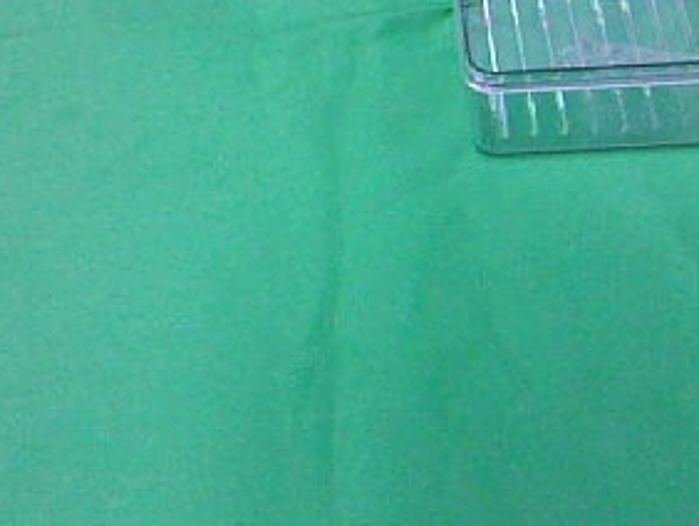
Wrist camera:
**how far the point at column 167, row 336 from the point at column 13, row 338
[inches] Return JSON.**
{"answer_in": 2.0}

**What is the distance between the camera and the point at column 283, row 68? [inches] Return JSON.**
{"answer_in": 18.5}

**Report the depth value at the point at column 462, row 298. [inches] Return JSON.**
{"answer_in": 16.2}

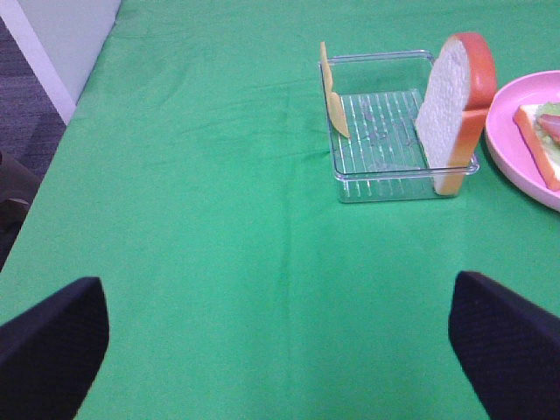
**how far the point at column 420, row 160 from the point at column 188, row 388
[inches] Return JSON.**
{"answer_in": 12.6}

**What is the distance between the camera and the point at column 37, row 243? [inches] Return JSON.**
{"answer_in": 17.2}

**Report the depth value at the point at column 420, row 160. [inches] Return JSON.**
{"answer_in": 18.6}

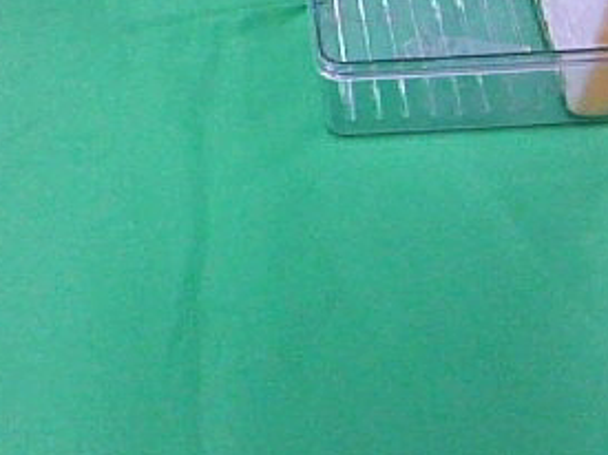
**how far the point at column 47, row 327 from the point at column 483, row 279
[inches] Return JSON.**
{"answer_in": 6.3}

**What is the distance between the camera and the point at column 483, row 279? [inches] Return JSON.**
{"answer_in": 16.2}

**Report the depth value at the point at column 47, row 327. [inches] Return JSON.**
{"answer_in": 15.6}

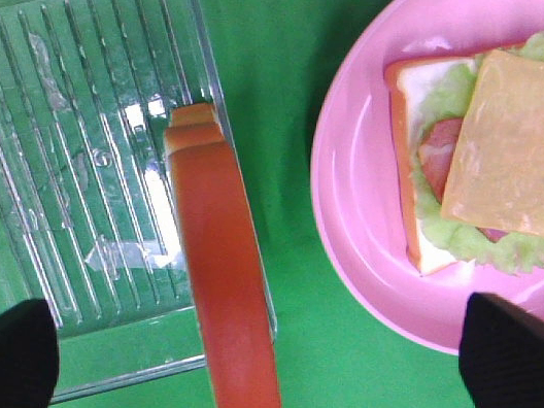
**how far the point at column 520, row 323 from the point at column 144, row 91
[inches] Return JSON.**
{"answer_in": 8.1}

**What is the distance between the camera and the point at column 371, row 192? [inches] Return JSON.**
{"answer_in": 10.9}

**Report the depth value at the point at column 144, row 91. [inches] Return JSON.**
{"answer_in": 10.0}

